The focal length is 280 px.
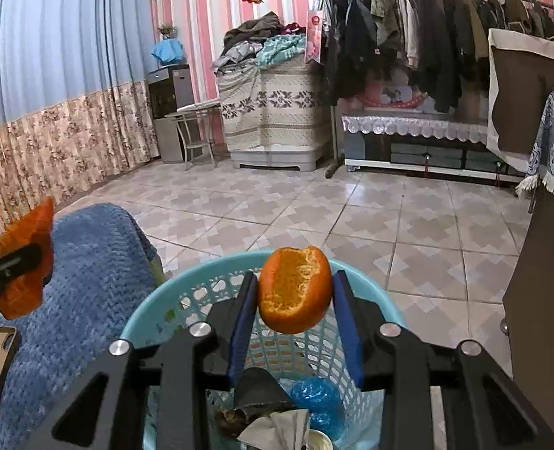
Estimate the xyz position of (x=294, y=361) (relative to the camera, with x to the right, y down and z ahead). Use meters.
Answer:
(0.023, 0.203, 0.374)

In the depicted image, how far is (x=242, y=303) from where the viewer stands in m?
0.09

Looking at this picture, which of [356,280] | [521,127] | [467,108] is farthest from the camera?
[467,108]

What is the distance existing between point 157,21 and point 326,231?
10.085ft

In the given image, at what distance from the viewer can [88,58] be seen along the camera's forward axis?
6.098 feet

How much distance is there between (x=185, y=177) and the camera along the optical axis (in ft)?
7.46

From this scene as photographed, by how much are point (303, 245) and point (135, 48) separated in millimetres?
2832

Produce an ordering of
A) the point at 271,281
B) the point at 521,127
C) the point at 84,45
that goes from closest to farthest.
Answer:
1. the point at 271,281
2. the point at 521,127
3. the point at 84,45

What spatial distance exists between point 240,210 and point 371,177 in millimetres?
920

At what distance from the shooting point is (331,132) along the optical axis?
204.4cm

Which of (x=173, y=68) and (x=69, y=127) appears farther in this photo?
(x=173, y=68)

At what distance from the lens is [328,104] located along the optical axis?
1.58 m

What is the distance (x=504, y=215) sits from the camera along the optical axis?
1.14 m

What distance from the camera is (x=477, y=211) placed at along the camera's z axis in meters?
1.22

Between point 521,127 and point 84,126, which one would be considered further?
point 84,126

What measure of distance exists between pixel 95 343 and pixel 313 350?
0.28 m

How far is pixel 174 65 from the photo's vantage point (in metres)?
2.34

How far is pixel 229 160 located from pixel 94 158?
143.4 cm

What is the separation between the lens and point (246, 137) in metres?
2.05

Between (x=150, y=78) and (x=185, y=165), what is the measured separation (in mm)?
1069

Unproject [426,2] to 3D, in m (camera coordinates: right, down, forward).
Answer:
(0.876, -1.323, 1.056)

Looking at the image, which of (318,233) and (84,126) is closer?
(318,233)

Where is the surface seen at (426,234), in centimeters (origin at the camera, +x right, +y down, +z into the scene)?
(68.5, 5.3, 113.6)
